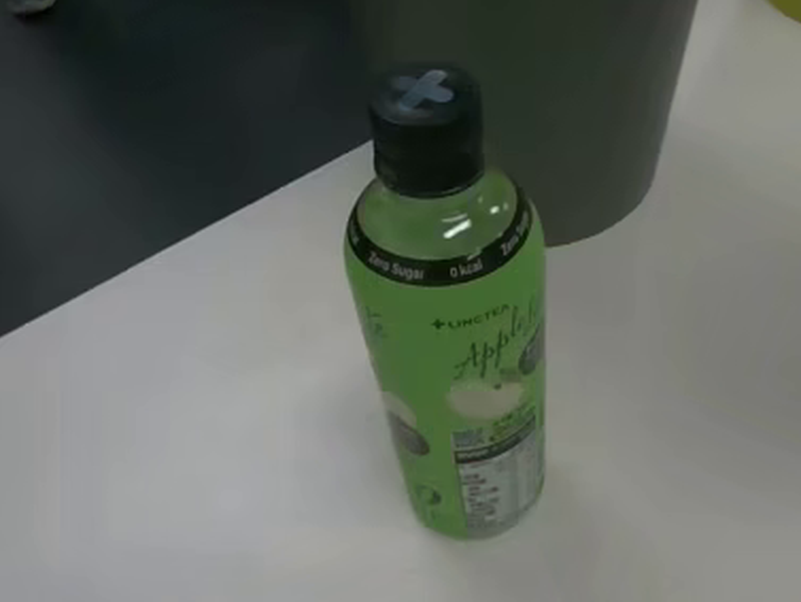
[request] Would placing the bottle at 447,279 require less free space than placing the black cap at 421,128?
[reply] no
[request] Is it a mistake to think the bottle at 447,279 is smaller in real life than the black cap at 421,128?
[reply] yes
